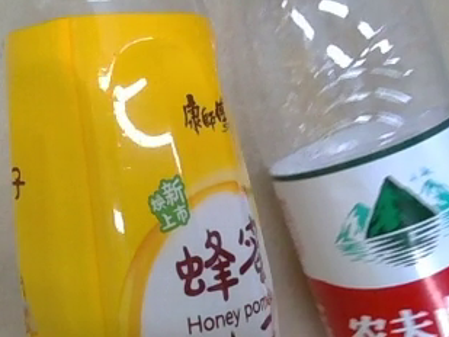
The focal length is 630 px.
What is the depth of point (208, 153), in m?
0.13
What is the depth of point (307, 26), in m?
0.18
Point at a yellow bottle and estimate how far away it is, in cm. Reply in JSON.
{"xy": [146, 282], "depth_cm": 12.1}
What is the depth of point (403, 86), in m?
0.18
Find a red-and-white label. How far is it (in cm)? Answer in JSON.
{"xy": [385, 214], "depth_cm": 18.3}
